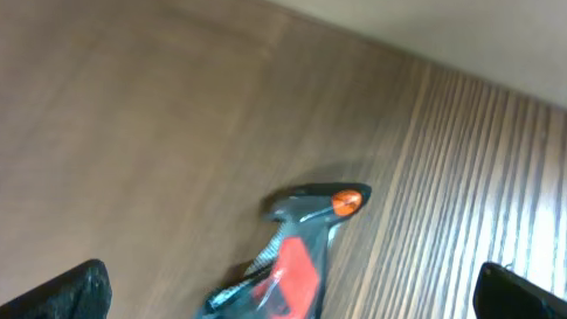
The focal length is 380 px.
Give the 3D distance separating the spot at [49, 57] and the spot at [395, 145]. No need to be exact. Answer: 282 millimeters
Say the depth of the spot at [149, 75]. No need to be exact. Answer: 299 millimeters
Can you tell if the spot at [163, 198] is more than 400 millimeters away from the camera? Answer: nope
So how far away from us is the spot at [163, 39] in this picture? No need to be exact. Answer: 308 millimeters
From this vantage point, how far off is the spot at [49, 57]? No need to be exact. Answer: 302 millimeters
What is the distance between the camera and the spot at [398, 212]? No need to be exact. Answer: 271 millimeters
